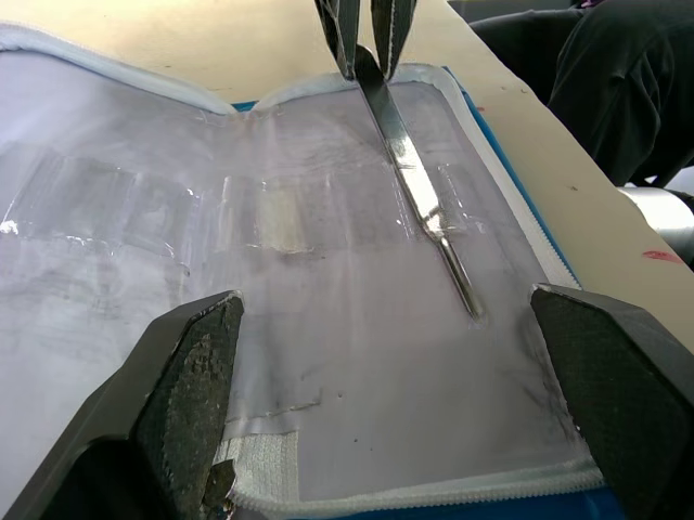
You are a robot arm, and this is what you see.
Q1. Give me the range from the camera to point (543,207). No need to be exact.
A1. 13 cm

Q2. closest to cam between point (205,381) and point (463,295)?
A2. point (205,381)

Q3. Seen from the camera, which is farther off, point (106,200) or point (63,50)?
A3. point (63,50)

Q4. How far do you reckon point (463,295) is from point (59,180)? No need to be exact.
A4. 11 cm

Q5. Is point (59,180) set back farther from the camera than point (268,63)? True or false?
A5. false

